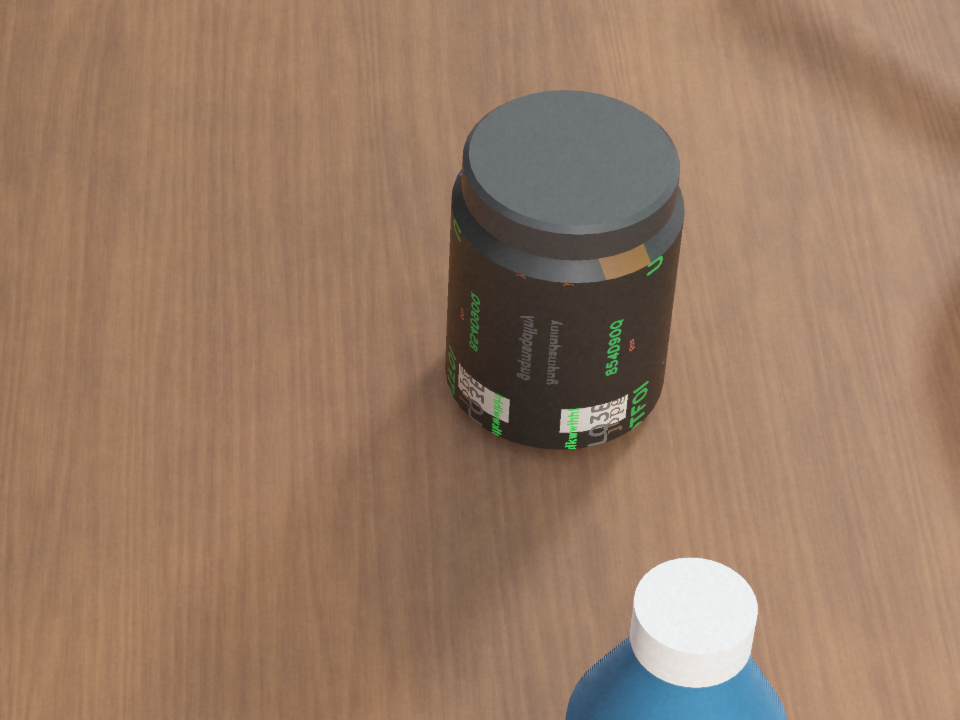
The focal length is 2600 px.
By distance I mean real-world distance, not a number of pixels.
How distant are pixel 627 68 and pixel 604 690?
0.43 m

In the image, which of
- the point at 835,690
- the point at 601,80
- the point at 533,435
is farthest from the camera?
the point at 601,80

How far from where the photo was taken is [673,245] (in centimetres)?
83.6

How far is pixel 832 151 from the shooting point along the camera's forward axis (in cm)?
99.8

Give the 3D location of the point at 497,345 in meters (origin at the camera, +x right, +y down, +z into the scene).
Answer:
(0.006, -0.005, 0.850)

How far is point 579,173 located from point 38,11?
310 mm

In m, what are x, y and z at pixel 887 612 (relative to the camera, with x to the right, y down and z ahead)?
(0.132, 0.082, 0.838)

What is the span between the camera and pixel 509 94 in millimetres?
1015

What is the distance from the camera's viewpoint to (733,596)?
63.1 cm

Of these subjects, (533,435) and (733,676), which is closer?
(733,676)

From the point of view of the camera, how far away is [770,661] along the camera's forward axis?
822mm

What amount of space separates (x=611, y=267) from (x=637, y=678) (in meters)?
0.21

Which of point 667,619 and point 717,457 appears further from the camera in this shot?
point 717,457

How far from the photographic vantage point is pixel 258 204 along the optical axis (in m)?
0.96

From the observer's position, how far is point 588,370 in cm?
84.9

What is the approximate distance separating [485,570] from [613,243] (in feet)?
0.38

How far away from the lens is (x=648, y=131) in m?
0.84
